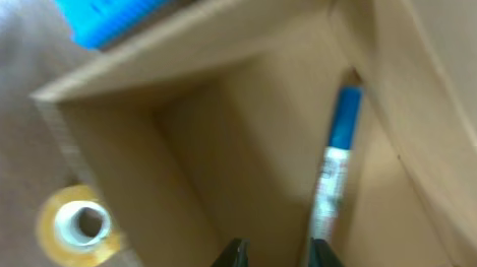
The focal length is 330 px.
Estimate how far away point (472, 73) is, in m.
0.114
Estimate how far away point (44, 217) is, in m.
0.207
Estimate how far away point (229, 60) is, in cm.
19.0
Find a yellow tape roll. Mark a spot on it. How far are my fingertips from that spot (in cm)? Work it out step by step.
Where the fingertips would meet: at (279, 253), depth ≈ 9.5 cm
Yellow tape roll: at (77, 250), depth ≈ 20.8 cm
Ahead = object depth - fingertip depth = 20.8 - 9.5 = 11.3 cm
Right of the fingertips ≈ -12.8 cm
Down from the fingertips ≈ 4.0 cm
Total distance = √(ahead² + right² + down²) = √(11.3² + (-12.8)² + 4.0²) = 17.5 cm
